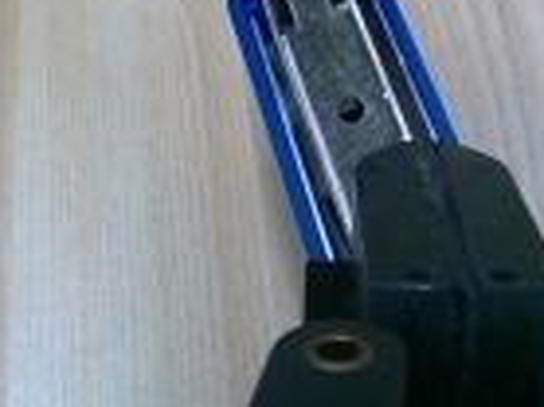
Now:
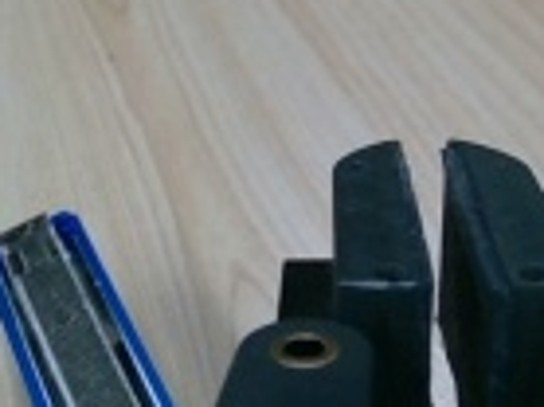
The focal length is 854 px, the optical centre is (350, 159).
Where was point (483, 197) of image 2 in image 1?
on the gripper
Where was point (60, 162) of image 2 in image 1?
out of view
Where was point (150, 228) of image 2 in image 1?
out of view
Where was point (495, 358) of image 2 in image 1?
on the gripper
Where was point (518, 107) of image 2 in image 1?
out of view
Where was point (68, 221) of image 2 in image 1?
out of view
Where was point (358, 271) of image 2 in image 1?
on the gripper
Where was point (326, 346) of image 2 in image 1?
on the gripper
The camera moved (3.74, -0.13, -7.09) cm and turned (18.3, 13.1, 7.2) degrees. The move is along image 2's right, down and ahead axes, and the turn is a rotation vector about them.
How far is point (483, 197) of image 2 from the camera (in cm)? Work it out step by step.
In image 1: it moves with the camera, so can't triangulate
Depth ≈ 9.2 cm
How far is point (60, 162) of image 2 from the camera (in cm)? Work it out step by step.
In image 1: out of view, so can't triangulate
Depth ≈ 27.6 cm
